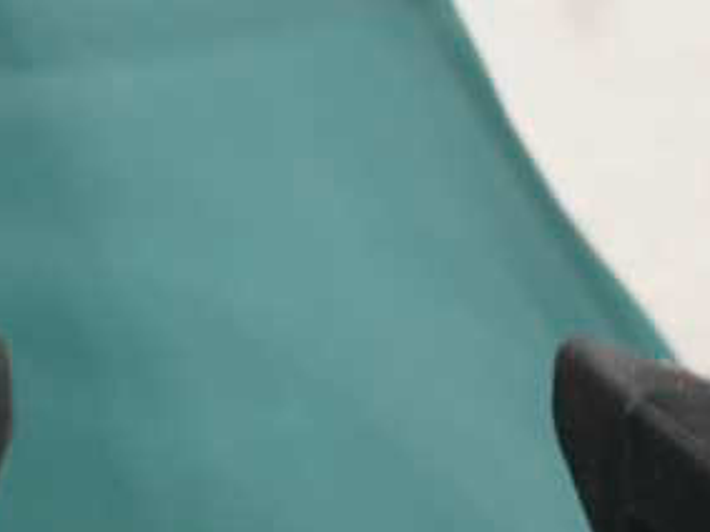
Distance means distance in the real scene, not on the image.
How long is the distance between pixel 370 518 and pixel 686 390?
346 mm

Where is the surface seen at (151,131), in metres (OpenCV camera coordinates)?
(-0.076, -0.051, 0.598)

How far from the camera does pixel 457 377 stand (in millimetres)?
522

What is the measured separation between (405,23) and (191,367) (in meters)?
0.205

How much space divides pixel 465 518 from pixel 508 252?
11.8cm

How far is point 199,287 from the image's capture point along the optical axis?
542 mm

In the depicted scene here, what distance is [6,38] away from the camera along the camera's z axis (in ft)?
2.073

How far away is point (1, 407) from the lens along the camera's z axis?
0.159 meters

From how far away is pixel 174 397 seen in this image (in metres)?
0.507

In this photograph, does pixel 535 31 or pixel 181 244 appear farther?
pixel 535 31

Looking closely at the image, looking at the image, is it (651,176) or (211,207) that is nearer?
(211,207)

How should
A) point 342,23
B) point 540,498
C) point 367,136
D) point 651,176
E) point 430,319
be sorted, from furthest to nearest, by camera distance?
point 651,176 → point 342,23 → point 367,136 → point 430,319 → point 540,498

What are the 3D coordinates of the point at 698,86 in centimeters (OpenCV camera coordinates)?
(19.1, -10.0, 89.9)

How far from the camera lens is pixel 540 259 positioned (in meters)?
0.563

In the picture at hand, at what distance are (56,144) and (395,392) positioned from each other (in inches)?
6.60

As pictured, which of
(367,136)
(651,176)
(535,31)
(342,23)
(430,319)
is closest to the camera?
(430,319)

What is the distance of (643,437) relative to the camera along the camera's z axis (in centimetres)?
13.8

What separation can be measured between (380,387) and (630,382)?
1.228 feet

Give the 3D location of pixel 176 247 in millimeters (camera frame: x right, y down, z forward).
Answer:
(-62, -7, 556)

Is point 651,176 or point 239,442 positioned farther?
point 651,176

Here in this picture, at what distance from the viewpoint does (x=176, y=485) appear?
48.3 centimetres

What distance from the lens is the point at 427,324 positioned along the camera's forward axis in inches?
21.16

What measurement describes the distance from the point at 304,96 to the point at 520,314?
134mm
